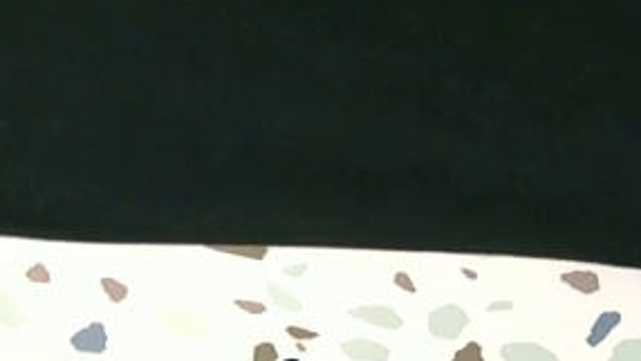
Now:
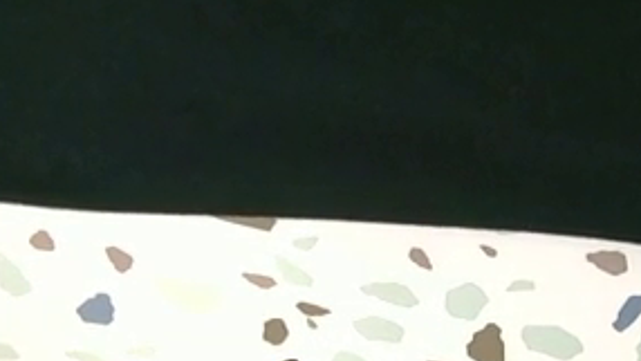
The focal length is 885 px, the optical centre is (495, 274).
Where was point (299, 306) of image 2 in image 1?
[288, 330]
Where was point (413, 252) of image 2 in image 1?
[398, 276]
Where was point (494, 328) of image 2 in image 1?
[474, 346]
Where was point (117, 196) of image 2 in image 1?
[114, 229]
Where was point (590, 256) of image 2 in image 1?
[564, 276]
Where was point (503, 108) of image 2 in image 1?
[482, 142]
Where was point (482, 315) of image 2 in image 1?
[464, 334]
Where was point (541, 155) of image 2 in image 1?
[517, 184]
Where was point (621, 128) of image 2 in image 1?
[591, 158]
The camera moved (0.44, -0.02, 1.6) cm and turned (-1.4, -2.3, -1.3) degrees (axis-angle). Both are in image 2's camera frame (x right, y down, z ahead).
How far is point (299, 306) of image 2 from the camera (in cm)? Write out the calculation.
Same point in image 1: (288, 330)
Lens distortion: small
With the camera's turn undone = (288, 330) rotated by (1.4, 2.3, 1.3) degrees = (324, 304)
Parallax in x = 324 - 299 = 25 px
Pixels from centre = 324 - 495 = -171 px
Depth = (focal length * move right - pixels from centre * move ahead) / parallax = (885 * 0.44 - (-171) * 1.6) / 25 = (389.4 - (-273.6)) / 25 = 663 / 25 = 26.5 cm
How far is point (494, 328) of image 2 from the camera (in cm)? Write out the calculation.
Same point in image 1: (474, 346)
Lens distortion: small
With the camera's turn undone = (474, 346) rotated by (1.4, 2.3, 1.3) degrees = (508, 324)
Parallax in x = 508 - 494 = 14 px
Pixels from centre = 508 - 495 = 13 px
Depth = (focal length * move right - pixels from centre * move ahead) / parallax = (885 * 0.44 - 13 * 1.6) / 14 = (389.4 - 20.8) / 14 = 368.6 / 14 = 26.3 cm
